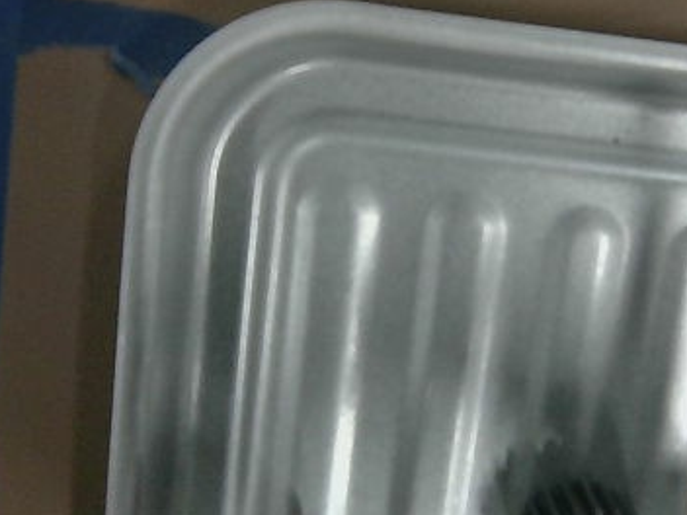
How far is the point at (652, 326) from me, looking through this camera?
=> 14.8 cm
Work out how far the point at (606, 391) is from the camera's viewpoint.
=> 15.1 cm
the depth at the point at (315, 10)?
=> 13.8 cm
What's the straight distance from the point at (645, 4) over to the point at (652, 326)?
=> 5.3 cm
Checking: how far is the point at (307, 188) from my camera right now?
=> 14.5 cm
Report the depth value at the point at (629, 437).
=> 15.2 cm
